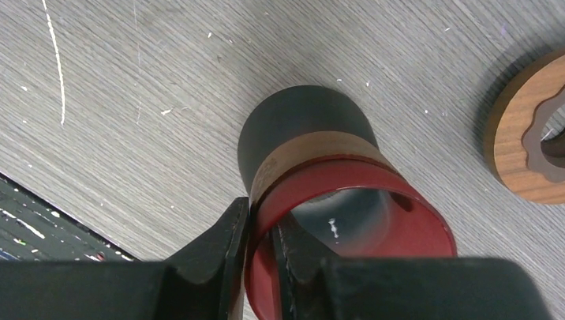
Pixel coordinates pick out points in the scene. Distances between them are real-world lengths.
Euclidean distance the spot at (x=361, y=175) to the spot at (x=180, y=181): 16.4cm
the spot at (x=495, y=23) range from camera: 21.4cm
how much farther the spot at (x=44, y=100) is than the spot at (x=361, y=175): 10.5cm
